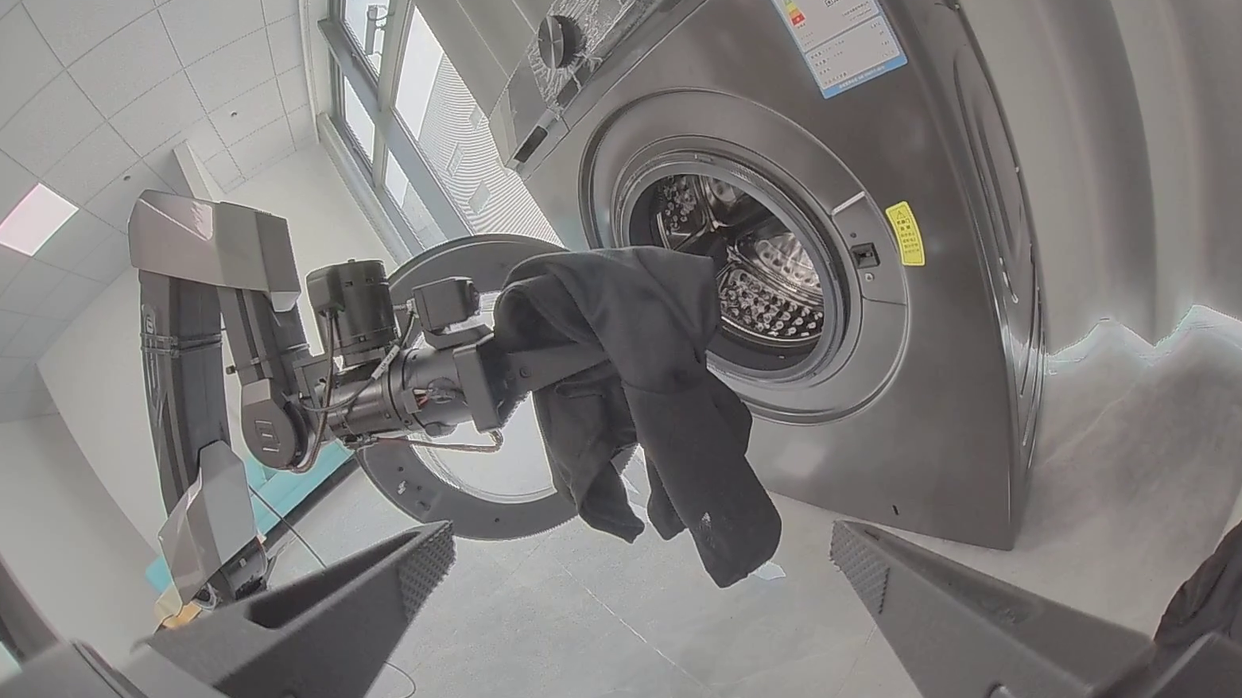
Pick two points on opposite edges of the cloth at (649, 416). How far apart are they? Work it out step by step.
True size ≈ 12.3 cm
Endpoints: (545, 444), (735, 394)
Apparent size = √((735 - 545)² + (444 - 394)²) = 196 px
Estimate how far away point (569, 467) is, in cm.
24.9
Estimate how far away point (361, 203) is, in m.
3.43
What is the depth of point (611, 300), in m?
0.21
